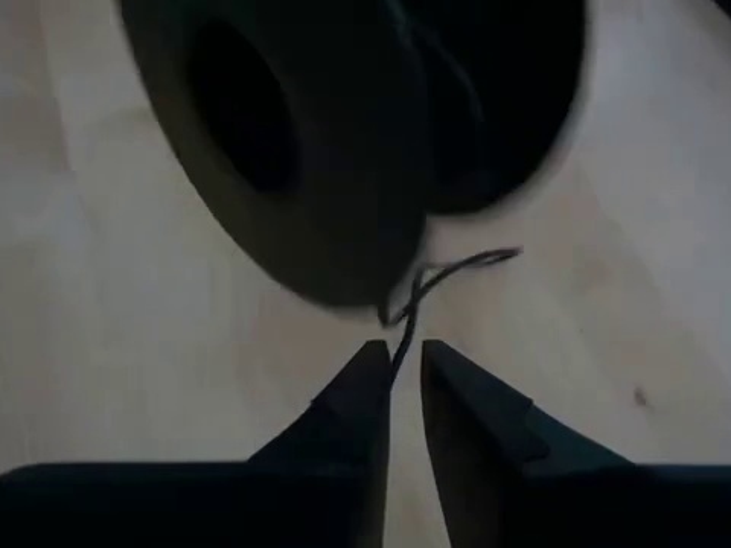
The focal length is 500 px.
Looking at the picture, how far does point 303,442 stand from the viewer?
0.204ft

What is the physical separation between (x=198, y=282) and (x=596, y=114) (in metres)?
0.202

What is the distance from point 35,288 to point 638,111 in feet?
0.933

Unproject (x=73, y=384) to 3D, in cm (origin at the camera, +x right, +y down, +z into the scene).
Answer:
(-11.0, 4.2, 18.2)

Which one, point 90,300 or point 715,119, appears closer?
point 90,300

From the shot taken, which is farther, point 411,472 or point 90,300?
point 90,300

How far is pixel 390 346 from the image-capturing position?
0.629 ft

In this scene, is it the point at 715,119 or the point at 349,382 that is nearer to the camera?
the point at 349,382

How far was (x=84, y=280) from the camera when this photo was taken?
199mm

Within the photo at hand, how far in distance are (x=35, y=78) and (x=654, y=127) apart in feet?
0.999

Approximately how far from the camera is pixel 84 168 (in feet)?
0.724

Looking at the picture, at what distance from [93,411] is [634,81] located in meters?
0.288

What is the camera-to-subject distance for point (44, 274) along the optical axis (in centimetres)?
20.0

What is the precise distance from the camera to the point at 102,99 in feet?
0.776

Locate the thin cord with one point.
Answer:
(434,277)

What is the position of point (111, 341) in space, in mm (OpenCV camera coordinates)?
(-99, 26, 189)

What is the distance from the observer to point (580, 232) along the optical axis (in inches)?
8.43

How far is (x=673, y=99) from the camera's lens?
247 mm
